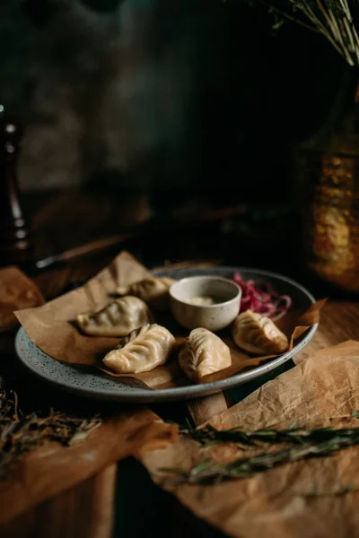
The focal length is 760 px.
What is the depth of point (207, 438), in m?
0.609
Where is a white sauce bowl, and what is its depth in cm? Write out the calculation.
Pixel: (205, 311)
Edge pixels: (170, 302), (240, 302)
Span in the image = 240 − 170 = 70 px
Physical span ≈ 6.8 cm
Distance from the camera = focal length × physical span / span in the image = 760 × 6.8 / 70 = 73.8 cm
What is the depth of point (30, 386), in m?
0.678
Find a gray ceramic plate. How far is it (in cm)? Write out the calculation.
Pixel: (134, 386)
Edge pixels: (45, 380), (311, 302)
Span in the image = √((311 − 45)² + (380 − 302)²) = 277 px
Physical span ≈ 23.9 cm
Distance from the camera = focal length × physical span / span in the image = 760 × 23.9 / 277 = 65.6 cm
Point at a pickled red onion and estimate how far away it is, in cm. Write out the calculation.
Pixel: (262, 299)
Edge pixels: (232, 279), (287, 311)
Span in the image = √((287 − 232)² + (311 − 279)²) = 64 px
Physical span ≈ 6.7 cm
Distance from the camera = focal length × physical span / span in the image = 760 × 6.7 / 64 = 79.6 cm
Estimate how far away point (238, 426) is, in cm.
61.6
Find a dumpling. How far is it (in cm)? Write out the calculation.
Pixel: (116, 317)
Edge pixels: (79, 326), (149, 309)
Span in the image = √((149 − 79)² + (326 − 309)²) = 72 px
Physical span ≈ 7.0 cm
Distance from the camera = focal length × physical span / span in the image = 760 × 7.0 / 72 = 73.9 cm
